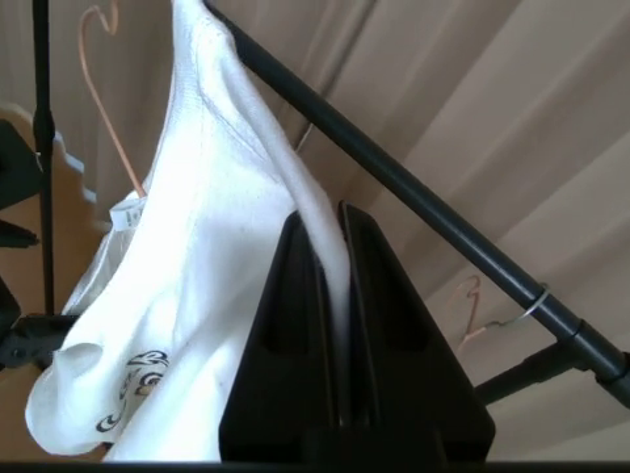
[INFO] lens-to-point (109, 61) distance: 0.957 m
[INFO] point (540, 76) observed depth: 0.520 m
[INFO] lens-to-point (373, 107) distance: 0.682 m
[INFO] point (503, 188) depth from viewpoint: 0.645 m
[INFO] point (450, 104) depth from viewpoint: 0.608 m
[INFO] farther from lens, point (532, 197) or point (591, 130): point (532, 197)
